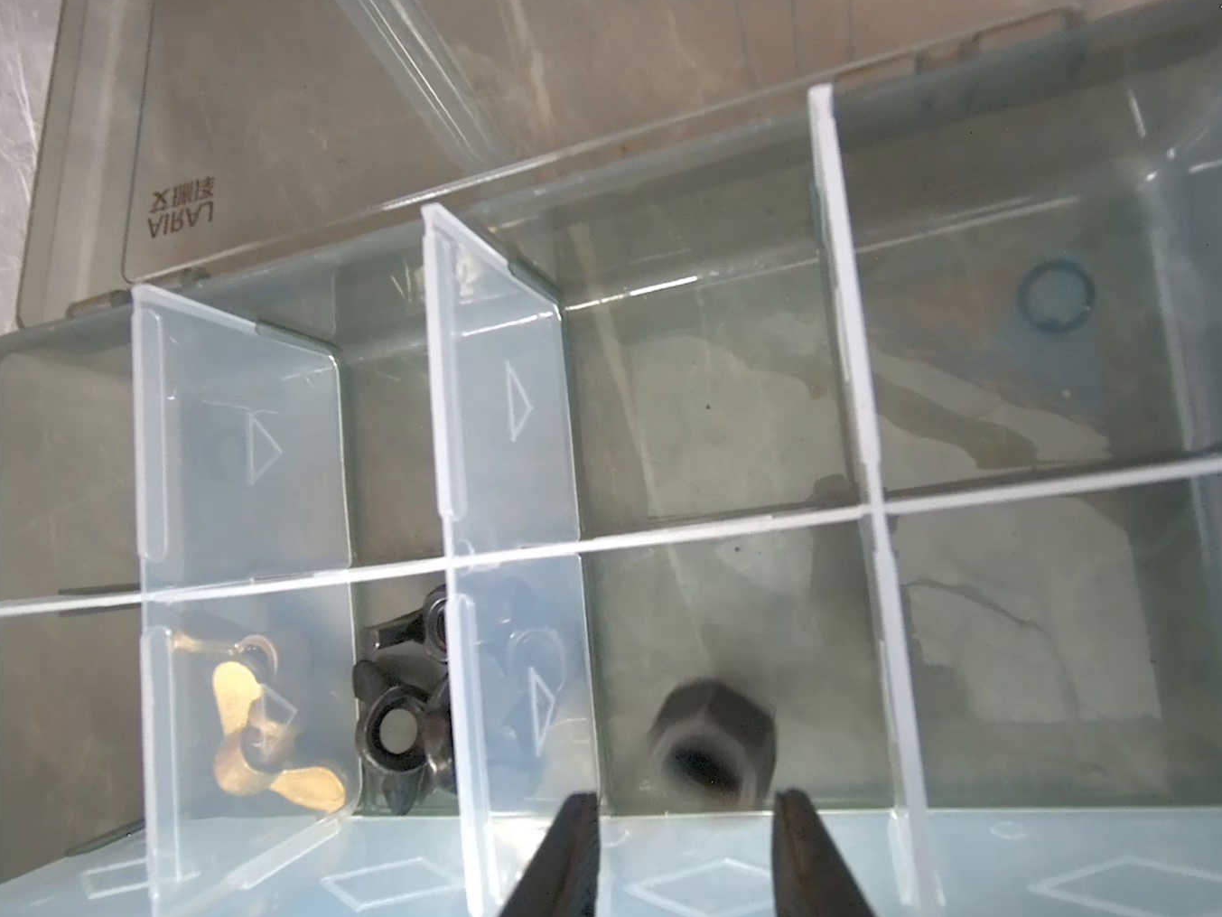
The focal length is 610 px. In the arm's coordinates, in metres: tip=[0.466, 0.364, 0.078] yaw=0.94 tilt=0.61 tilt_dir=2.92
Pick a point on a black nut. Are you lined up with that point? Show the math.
Black nut: at (713, 733)
Going straight down, the gripper lands at: (735, 729)
Offset right in the picture ≈ -0.004 m
Offset up in the picture ≈ -0.001 m
Picture right, in the arm's axes = (cos(yaw), sin(yaw)) = (cos(0.94), sin(0.94)) = (0.590, 0.808)
Picture up, in the arm's axes = (-sin(yaw), cos(yaw)) = (-0.808, 0.590)
Move = offset right · picture right + offset up · picture up = -0.004 · (0.590, 0.808) + (-0.001) · (-0.808, 0.590) = (-0.002, -0.004) m
New position = tip + move = (0.466, 0.364) + (-0.002, -0.004) = (0.464, 0.360) m
Distance to move = √((-0.002)² + (-0.004)²) = 0.004 m
Lined up (within 0.02 m)? 0.004 < 0.02, so yes
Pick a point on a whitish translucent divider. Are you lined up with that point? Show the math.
Whitish translucent divider: at (912, 838)
Going straight down, the gripper lands at: (735, 729)
Offset right in the picture ≈ 0.035 m
Offset up in the picture ≈ 0.001 m
Picture right, in the arm's axes = (cos(yaw), sin(yaw)) = (cos(0.94), sin(0.94)) = (0.590, 0.808)
Picture up, in the arm's axes = (-sin(yaw), cos(yaw)) = (-0.808, 0.590)
Move = offset right · picture right + offset up · picture up = 0.035 · (0.590, 0.808) + 0.001 · (-0.808, 0.590) = (0.020, 0.029) m
New position = tip + move = (0.466, 0.364) + (0.020, 0.029) = (0.486, 0.393) m
Distance to move = √(0.020² + 0.029²) = 0.035 m
Lined up (within 0.02 m)? 0.035 ≥ 0.02, so no
